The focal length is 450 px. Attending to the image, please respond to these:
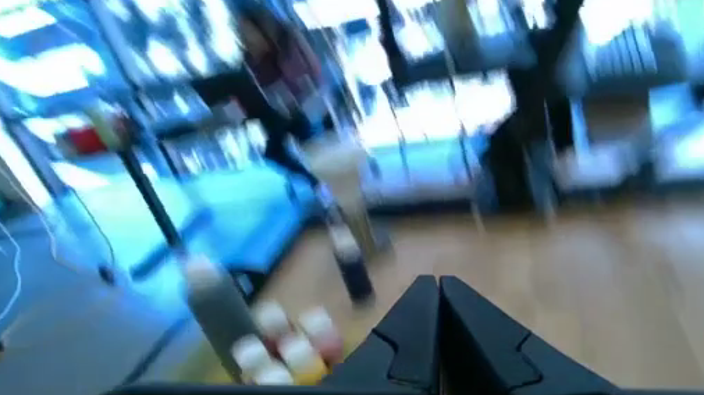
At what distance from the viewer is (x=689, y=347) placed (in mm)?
384

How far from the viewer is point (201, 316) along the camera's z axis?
0.458 m

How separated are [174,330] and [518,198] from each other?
6.319 feet

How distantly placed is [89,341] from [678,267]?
2.488 m

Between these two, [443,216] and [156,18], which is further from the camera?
[156,18]

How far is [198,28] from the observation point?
3.450 m

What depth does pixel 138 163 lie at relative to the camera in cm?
278.0

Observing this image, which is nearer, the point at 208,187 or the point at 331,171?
the point at 331,171

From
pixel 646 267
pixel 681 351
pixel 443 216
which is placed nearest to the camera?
pixel 681 351

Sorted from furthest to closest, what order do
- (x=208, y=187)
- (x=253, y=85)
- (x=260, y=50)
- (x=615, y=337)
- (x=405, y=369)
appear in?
(x=208, y=187) → (x=260, y=50) → (x=253, y=85) → (x=615, y=337) → (x=405, y=369)

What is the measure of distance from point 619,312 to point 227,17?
11.233ft

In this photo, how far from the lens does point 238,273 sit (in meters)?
0.696

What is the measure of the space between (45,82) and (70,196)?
1009 mm

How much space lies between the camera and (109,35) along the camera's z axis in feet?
11.934

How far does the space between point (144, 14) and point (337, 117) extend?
2.082m

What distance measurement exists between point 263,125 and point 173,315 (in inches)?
40.64

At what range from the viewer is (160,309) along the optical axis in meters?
2.337

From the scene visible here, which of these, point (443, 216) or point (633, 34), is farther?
point (633, 34)

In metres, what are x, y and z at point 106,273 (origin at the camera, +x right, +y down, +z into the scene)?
(-1.492, 0.467, 2.862)

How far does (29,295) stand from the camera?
2863mm

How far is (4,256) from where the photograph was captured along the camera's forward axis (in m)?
3.586

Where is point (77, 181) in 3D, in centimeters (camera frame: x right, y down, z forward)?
(-246.6, -13.9, 428.5)

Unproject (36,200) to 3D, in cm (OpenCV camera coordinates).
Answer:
(-281.8, 3.7, 428.7)
